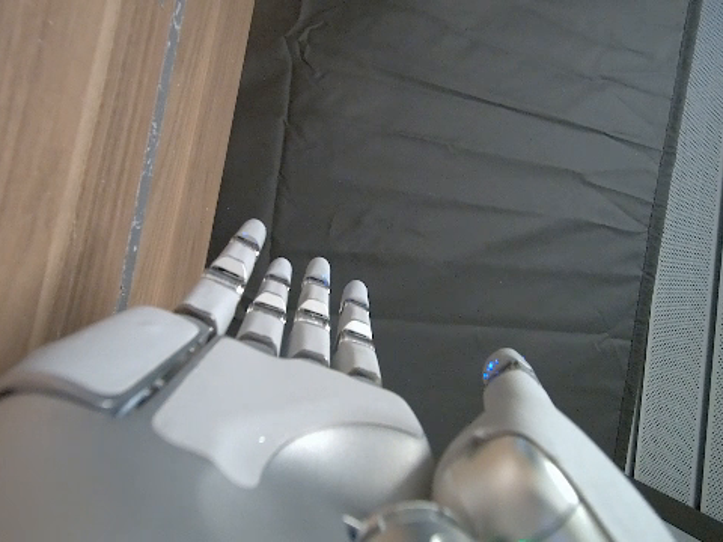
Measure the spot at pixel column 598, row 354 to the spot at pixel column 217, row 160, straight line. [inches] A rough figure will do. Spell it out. thirty-one inches
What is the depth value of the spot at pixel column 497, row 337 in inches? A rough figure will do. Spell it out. twenty-five inches
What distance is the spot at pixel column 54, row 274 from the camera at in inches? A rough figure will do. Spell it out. six inches
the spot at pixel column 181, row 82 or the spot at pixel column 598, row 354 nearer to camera the spot at pixel column 181, row 82
